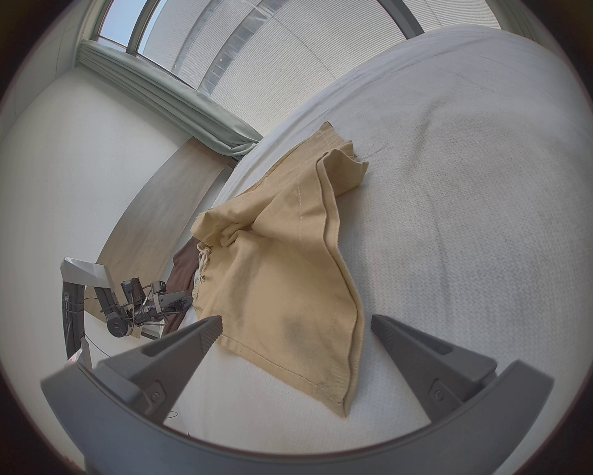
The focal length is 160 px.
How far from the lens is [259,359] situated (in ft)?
0.412

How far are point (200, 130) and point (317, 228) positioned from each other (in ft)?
4.684

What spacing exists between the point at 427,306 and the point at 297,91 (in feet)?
4.351

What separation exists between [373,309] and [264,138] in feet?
4.092

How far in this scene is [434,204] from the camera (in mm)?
85

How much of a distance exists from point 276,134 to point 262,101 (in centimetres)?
58.5

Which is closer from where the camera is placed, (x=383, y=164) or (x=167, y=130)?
(x=383, y=164)

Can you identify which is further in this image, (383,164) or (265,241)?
(265,241)

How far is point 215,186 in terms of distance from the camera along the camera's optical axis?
117.3cm

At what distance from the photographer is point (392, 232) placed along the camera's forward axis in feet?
0.334

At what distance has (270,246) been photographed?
198 millimetres

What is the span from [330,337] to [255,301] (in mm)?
99

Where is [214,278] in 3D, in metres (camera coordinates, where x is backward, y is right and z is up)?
(-0.306, -0.170, -0.084)

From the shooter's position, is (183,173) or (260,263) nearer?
(260,263)

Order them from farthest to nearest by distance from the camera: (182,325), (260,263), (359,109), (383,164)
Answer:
1. (182,325)
2. (359,109)
3. (260,263)
4. (383,164)

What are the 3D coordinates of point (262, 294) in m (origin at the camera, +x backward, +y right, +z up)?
(-0.167, -0.037, -0.061)

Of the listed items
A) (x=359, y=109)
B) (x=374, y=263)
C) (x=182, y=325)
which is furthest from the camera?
(x=182, y=325)

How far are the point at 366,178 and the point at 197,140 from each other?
1.502 m

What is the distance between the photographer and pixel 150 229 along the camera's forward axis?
29.51 inches

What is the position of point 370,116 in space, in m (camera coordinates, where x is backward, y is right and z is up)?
(-0.190, 0.110, 0.181)

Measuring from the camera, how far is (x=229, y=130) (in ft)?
3.443

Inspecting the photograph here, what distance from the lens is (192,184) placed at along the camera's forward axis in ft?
3.295

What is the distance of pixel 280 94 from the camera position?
0.899m
